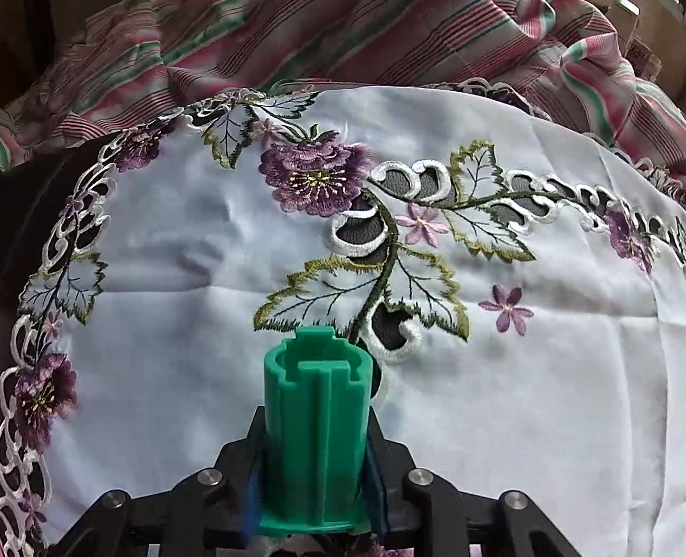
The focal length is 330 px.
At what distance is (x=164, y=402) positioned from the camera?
0.384 feet

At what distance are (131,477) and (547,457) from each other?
19.2 centimetres

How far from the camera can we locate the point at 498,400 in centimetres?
12.5

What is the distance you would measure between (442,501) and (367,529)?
0.03 metres

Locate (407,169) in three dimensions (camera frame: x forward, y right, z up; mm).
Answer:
(182, 38, 65)

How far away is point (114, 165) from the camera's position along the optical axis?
186 millimetres

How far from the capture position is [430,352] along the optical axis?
0.13 m

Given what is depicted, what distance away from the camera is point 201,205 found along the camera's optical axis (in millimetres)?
164

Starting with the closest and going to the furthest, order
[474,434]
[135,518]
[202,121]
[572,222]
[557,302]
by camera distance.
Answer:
[135,518] < [474,434] < [557,302] < [572,222] < [202,121]

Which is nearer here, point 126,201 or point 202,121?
point 126,201

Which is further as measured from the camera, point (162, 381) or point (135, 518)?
point (162, 381)

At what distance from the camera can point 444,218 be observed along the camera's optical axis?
0.17m

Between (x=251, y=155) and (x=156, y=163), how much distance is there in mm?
67

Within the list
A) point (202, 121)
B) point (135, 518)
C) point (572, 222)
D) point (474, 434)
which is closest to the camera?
point (135, 518)

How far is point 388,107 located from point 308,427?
0.690ft

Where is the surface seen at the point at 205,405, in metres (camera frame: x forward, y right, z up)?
(0.118, -0.057, -0.052)

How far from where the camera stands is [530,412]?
12.3 cm

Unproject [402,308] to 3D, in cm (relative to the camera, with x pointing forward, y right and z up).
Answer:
(14.3, 2.7, -1.3)

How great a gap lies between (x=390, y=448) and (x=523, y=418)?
0.08m

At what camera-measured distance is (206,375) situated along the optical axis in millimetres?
124

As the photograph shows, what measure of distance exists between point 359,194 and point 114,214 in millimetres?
149

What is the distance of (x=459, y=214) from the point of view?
0.554 feet

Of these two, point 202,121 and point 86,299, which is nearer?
point 86,299
